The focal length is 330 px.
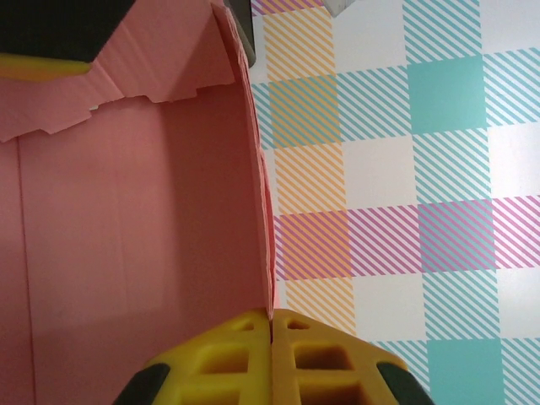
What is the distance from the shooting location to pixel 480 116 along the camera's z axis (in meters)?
0.401

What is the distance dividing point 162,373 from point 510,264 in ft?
1.546

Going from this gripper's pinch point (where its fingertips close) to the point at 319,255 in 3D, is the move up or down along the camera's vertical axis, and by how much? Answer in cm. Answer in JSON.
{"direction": "down", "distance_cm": 3.2}

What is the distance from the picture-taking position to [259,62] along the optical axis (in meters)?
0.430

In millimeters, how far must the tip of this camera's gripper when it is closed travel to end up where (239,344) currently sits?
23

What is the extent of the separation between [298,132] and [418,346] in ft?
1.038

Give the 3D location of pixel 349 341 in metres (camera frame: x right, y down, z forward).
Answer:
(0.018, 0.030, 0.071)

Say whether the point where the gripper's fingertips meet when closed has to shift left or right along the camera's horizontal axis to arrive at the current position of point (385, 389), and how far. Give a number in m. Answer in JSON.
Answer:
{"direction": "right", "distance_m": 0.018}

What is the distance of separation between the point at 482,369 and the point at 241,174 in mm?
457

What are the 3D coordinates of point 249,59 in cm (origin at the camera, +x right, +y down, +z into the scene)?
(-1.9, -16.7, 38.3)

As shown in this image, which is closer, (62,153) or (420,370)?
(62,153)

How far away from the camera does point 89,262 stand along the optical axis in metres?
0.144

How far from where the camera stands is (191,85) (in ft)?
0.425

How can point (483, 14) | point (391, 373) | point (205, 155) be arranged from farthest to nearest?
point (483, 14) > point (205, 155) > point (391, 373)

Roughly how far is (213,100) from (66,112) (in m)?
0.062

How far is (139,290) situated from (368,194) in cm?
34.0

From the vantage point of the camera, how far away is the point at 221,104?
0.433 feet

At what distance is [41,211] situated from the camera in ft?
0.466

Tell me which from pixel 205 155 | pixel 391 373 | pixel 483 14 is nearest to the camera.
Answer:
pixel 391 373

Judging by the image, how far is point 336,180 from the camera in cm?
42.7

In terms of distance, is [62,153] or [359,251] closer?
[62,153]

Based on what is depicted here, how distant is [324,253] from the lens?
43.2 cm

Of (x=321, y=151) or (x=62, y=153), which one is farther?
(x=321, y=151)

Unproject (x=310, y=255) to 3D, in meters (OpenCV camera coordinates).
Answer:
(0.058, 0.067, 0.434)

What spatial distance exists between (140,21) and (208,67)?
1.05 inches

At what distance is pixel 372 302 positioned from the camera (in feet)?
1.405

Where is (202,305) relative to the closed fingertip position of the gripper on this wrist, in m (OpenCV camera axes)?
(-0.027, 0.007, 0.043)
